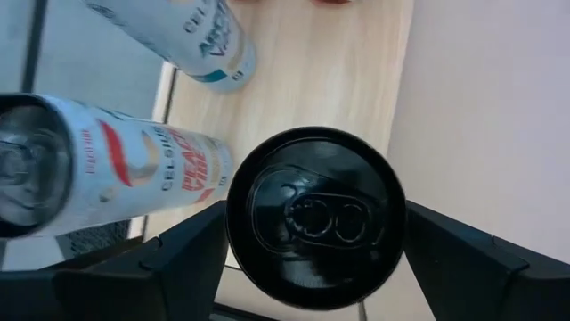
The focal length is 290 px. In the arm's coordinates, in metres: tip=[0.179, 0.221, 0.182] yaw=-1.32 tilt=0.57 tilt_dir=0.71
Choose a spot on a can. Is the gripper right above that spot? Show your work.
Can: at (189, 29)
Where the gripper would land: (314, 213)
Offset right in the picture: about -0.072 m
Offset up in the picture: about 0.100 m
Picture right, in the arm's axes = (cos(yaw), sin(yaw)) = (cos(-1.32), sin(-1.32)) = (0.248, -0.969)
Picture up, in the arm's axes = (-sin(yaw), cos(yaw)) = (0.969, 0.248)
Move = offset right * picture right + offset up * picture up = -0.072 * (0.248, -0.969) + 0.100 * (0.969, 0.248) = (0.079, 0.095) m
Goal = tip + move = (0.179, 0.221) + (0.079, 0.095) = (0.258, 0.316) m
Distance to move = sqrt(0.079^2 + 0.095^2) = 0.124 m
Lined up (within 0.02 m)? 0.124 >= 0.02, so no
